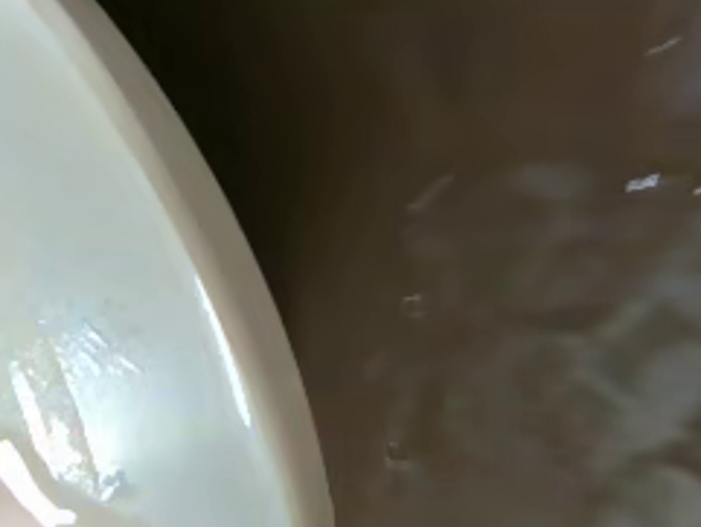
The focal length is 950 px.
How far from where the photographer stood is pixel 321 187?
0.12m

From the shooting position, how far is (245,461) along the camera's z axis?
0.321ft

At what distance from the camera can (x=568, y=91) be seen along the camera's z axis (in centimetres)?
10.7

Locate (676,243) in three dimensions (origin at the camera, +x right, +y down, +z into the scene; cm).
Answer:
(3.7, -0.2, 10.9)

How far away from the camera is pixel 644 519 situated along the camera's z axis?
0.12 metres

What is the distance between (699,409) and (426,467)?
34 mm

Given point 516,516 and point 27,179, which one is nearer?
point 27,179

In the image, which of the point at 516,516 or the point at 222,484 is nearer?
the point at 222,484

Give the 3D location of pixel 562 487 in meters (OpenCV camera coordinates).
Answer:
(0.027, 0.028, 0.119)

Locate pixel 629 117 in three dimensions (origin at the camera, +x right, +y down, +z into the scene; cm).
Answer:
(3.1, -1.6, 10.7)

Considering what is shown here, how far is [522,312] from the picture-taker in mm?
115

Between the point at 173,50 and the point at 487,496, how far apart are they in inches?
2.71

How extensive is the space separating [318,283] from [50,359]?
0.113 ft

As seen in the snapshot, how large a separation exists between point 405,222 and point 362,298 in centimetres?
1.1

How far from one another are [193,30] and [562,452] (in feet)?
0.23

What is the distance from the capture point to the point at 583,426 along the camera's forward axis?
0.12m

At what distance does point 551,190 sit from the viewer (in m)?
0.11

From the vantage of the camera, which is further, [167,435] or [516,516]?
[516,516]

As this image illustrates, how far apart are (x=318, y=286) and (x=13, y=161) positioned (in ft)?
0.13

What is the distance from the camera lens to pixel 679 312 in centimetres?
11.1

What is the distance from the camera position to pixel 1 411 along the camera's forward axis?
10.5 cm
